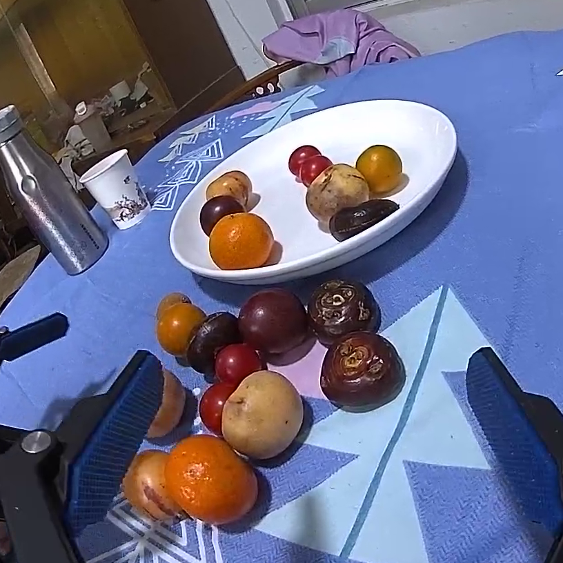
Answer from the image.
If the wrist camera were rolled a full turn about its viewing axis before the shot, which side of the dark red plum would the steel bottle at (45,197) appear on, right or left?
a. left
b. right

a

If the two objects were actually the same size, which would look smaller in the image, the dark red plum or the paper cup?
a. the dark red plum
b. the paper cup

b

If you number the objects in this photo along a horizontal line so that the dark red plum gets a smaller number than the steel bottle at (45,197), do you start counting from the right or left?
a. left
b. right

b

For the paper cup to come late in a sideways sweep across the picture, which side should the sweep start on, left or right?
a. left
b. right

b

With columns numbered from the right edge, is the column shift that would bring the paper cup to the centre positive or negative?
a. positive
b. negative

b

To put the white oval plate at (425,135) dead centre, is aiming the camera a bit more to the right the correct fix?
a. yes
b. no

a

